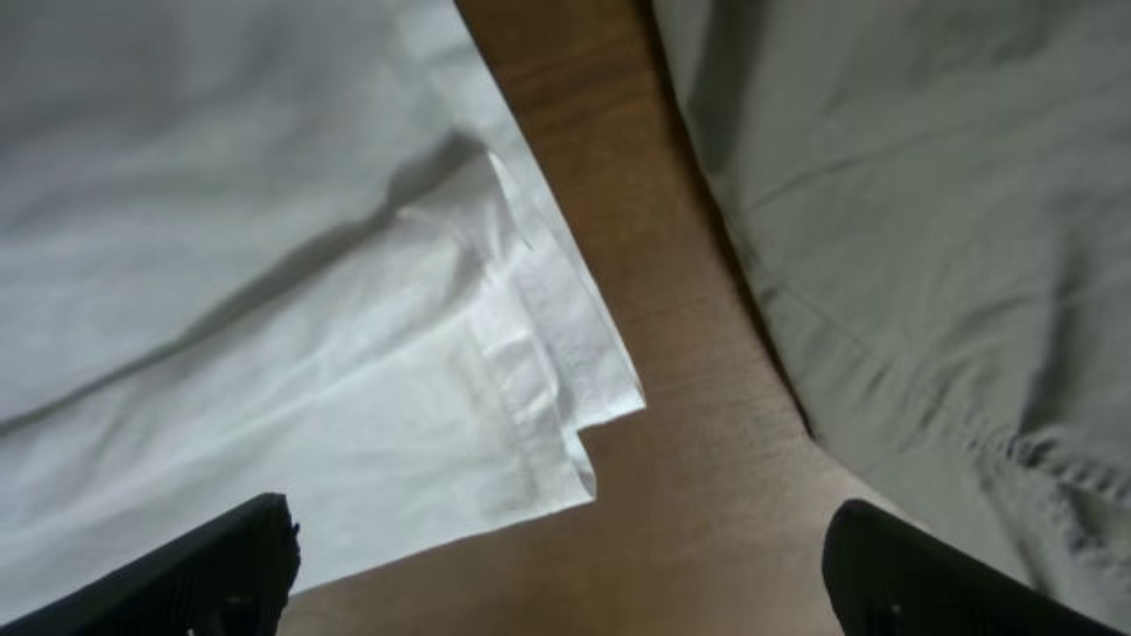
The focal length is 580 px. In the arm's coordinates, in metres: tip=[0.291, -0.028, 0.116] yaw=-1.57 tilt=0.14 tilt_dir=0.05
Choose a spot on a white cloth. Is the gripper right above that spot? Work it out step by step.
White cloth: at (308, 325)
Where the gripper would land: (564, 313)
Error right in the image ≈ -0.099 m
Error up in the image ≈ -0.007 m
Image right, in the arm's axes = (cos(yaw), sin(yaw)) = (cos(-1.57), sin(-1.57)) = (0.001, -1.000)
Image up, in the arm's axes = (-sin(yaw), cos(yaw)) = (1.000, 0.001)
Move = error right * image right + error up * image up = -0.099 * (0.001, -1.000) + (-0.007) * (1.000, 0.001) = (-0.007, 0.099) m
Target = tip + move = (0.291, -0.028) + (-0.007, 0.099) = (0.284, 0.071) m
Length of the move = sqrt((-0.007)^2 + 0.099^2) = 0.099 m
Lined up (within 0.02 m)? 0.099 >= 0.02, so no
